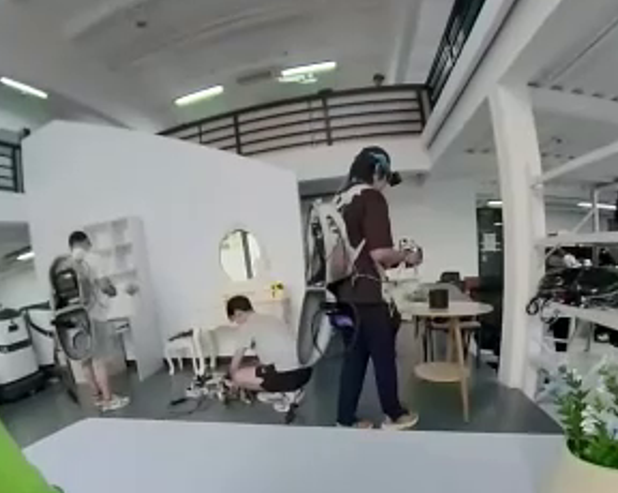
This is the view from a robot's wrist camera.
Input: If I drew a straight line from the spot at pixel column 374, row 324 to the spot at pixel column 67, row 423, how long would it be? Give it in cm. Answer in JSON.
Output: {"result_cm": 274}
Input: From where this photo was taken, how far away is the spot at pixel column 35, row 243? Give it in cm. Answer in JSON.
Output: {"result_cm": 398}
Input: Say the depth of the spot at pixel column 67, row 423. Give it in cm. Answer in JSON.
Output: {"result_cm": 210}
